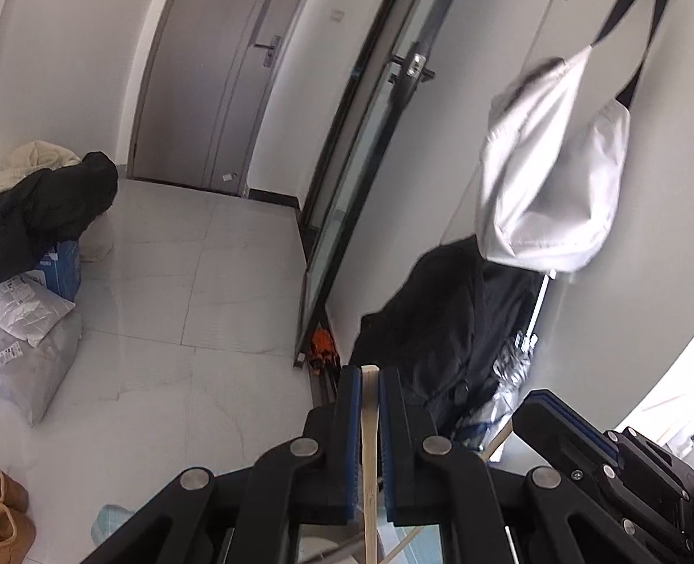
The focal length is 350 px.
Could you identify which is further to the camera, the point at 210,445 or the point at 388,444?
the point at 210,445

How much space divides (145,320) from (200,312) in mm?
220

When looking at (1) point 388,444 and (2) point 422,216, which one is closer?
(1) point 388,444

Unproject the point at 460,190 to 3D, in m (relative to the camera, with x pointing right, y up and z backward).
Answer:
(0.243, 0.200, -0.717)

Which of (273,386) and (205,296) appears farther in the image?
(205,296)

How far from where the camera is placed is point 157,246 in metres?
1.498

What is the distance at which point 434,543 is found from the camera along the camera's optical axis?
38.0 centimetres

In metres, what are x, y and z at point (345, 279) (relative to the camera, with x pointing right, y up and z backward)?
(-0.007, 0.009, -1.246)

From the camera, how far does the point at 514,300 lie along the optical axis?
0.448 m

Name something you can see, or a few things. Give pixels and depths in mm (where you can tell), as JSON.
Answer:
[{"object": "pale wooden chopstick", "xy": [370, 532]}, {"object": "white bag", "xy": [551, 178]}, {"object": "black backpack", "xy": [443, 326], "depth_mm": 456}]

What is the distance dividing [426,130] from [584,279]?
628mm

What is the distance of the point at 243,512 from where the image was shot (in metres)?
0.056

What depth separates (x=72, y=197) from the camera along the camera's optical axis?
73.1cm

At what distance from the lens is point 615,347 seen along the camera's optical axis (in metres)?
0.343

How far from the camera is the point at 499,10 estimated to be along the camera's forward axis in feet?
1.995

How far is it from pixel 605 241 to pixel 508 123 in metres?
0.211

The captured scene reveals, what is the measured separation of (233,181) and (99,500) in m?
2.088

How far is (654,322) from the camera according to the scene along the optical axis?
29.5cm
